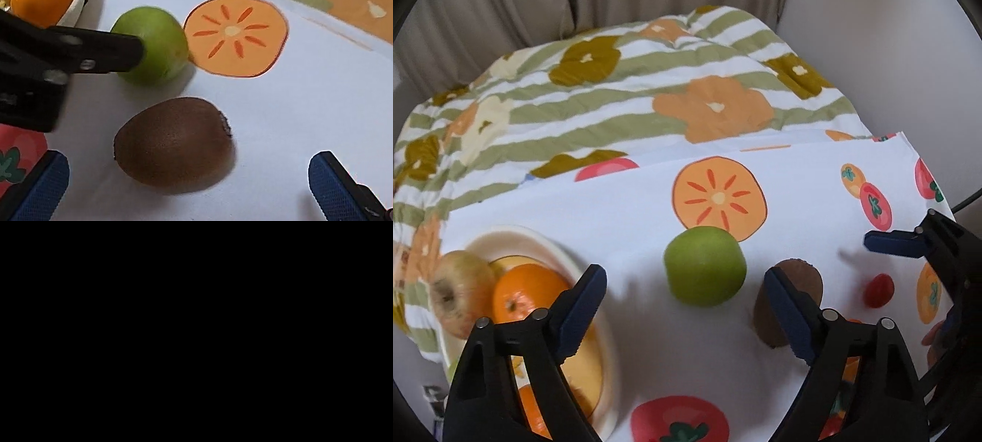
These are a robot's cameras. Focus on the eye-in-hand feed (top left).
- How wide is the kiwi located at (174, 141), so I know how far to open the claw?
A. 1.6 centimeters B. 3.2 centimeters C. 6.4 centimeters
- C. 6.4 centimeters
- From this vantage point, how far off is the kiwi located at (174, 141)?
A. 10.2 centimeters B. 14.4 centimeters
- B. 14.4 centimeters
